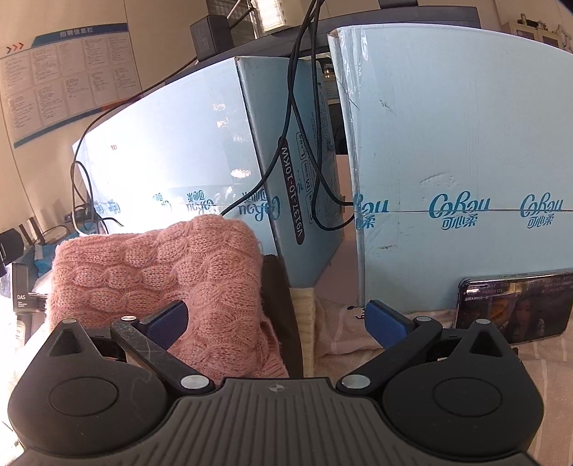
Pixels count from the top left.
Can you tell how far pixel 66,193 is from the camera (m)? Roughly is fine. Number only. -> 1.42
i need the depth for pixel 155,320
(Unit: m) Roughly is fine. Number only. -> 0.09
Please verify whether the lens is less than 2.8 meters from pixel 48,217. (Y/N) -> Y.
Which is more close to camera, pixel 333,315 or pixel 99,67? -> pixel 333,315
